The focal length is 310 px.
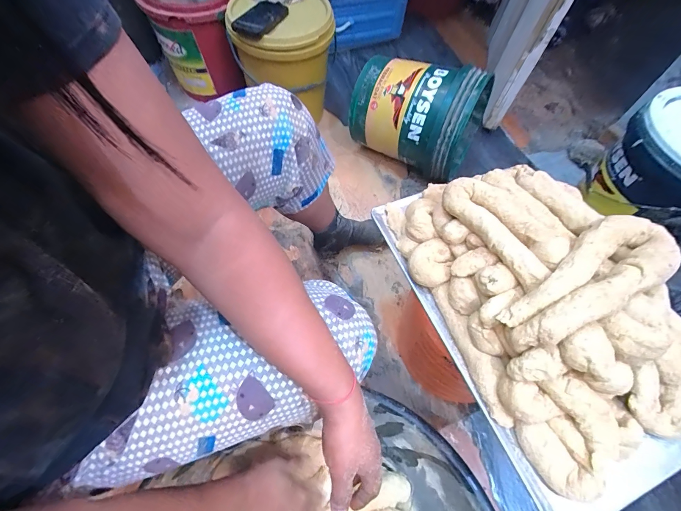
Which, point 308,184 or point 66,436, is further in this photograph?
point 308,184

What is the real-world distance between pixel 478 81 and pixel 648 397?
702 mm

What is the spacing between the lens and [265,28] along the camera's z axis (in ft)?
2.715

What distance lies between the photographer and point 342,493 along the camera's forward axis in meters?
0.310

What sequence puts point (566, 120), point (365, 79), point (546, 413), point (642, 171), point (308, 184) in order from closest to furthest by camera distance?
point (546, 413), point (308, 184), point (642, 171), point (365, 79), point (566, 120)

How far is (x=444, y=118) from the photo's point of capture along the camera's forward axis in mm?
811

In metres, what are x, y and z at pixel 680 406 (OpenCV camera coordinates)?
(0.370, 0.164, 0.342)

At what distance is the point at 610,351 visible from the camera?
317 mm

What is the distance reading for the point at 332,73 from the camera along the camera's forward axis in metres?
1.250

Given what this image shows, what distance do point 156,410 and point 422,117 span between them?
2.734 ft

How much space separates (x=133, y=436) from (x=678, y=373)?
22.42 inches

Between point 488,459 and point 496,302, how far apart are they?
1.478ft

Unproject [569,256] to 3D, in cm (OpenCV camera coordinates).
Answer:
(25.5, 0.1, 34.9)

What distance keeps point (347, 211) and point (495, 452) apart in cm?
69.3

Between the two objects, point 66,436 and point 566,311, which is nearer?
point 66,436

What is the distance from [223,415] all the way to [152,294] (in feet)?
0.481

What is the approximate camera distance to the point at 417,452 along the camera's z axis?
0.537m

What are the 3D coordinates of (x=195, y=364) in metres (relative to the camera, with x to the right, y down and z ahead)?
(-0.150, 0.113, 0.325)

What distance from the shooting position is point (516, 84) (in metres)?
0.881

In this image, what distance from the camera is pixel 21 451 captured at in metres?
0.182

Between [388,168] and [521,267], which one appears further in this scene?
[388,168]

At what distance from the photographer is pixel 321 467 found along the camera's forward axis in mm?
592

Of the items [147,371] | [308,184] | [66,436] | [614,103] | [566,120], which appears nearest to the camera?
[66,436]
